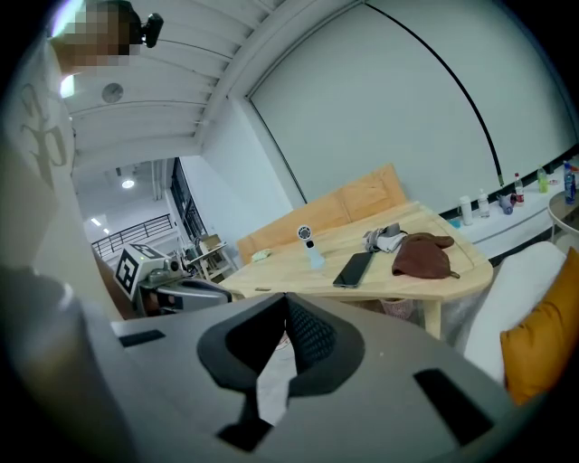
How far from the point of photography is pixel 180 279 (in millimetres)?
197

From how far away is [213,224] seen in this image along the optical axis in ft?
8.226

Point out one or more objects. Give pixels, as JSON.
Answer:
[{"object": "ceiling lamp", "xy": [128, 184]}]

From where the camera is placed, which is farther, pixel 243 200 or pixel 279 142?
pixel 243 200

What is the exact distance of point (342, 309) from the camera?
0.069 metres

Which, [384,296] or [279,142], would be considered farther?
[279,142]

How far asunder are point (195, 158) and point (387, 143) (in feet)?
9.745

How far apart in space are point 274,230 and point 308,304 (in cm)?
138.2

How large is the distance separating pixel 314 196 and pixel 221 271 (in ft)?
5.694

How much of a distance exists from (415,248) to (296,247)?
0.843 meters

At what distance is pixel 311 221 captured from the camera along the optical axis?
1.156 meters

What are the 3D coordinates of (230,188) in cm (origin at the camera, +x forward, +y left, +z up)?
(177.8, 81.4, 57.4)

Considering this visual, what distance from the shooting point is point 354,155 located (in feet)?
3.306

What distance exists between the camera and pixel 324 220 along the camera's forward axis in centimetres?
108.3

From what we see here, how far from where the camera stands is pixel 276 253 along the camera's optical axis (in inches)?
46.07

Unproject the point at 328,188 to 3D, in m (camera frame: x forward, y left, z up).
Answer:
(1.252, -0.383, 0.395)

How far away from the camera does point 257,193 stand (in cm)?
148.7

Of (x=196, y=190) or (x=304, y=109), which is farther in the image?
(x=196, y=190)
